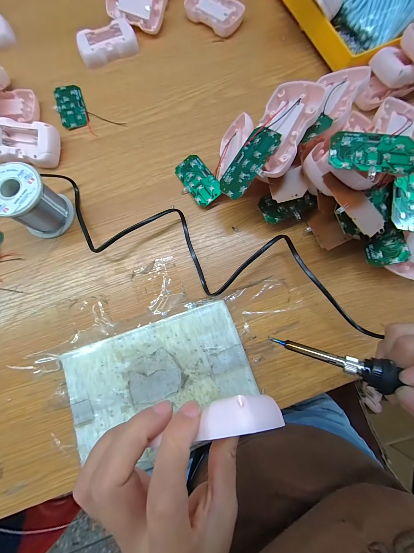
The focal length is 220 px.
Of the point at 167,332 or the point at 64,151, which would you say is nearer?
the point at 167,332

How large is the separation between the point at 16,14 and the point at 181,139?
0.360 meters

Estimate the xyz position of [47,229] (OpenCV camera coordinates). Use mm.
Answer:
(-201, -59, 281)

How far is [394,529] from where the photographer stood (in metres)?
0.143

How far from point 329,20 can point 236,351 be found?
1.481ft

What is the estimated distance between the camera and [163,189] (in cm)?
30.2

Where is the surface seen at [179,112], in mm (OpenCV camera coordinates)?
(-39, -237, 322)

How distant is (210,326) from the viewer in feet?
0.855

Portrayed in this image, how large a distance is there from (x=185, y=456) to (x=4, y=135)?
0.422 metres

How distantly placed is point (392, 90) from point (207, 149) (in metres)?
0.264

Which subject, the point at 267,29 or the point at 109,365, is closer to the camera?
the point at 109,365

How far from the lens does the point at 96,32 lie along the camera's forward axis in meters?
0.336

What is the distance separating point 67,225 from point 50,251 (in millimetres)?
39

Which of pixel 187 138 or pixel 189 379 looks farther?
pixel 187 138

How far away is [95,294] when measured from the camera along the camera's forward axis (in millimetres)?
275

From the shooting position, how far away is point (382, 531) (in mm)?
143

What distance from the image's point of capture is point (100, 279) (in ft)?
0.915

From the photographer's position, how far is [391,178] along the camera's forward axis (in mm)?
229

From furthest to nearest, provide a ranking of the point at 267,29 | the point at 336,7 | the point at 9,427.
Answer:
the point at 267,29
the point at 336,7
the point at 9,427

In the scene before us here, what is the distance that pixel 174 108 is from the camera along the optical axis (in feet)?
1.062

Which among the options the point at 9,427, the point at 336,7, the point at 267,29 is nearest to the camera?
the point at 9,427

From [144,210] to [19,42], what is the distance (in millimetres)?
354

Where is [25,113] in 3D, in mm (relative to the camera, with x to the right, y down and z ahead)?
(-254, -229, 313)
